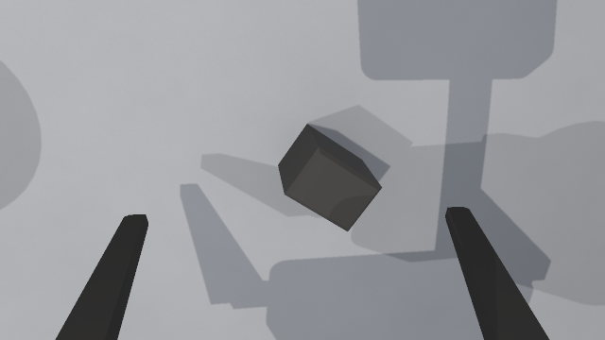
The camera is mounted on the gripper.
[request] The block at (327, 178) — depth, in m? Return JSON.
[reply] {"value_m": 0.166}
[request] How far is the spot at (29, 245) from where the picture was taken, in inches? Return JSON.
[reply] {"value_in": 7.7}
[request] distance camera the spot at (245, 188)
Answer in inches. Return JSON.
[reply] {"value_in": 7.8}
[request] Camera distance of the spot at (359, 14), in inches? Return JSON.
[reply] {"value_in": 7.1}
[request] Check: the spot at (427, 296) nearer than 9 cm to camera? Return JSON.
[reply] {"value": false}
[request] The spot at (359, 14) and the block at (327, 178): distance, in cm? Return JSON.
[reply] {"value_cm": 6.4}
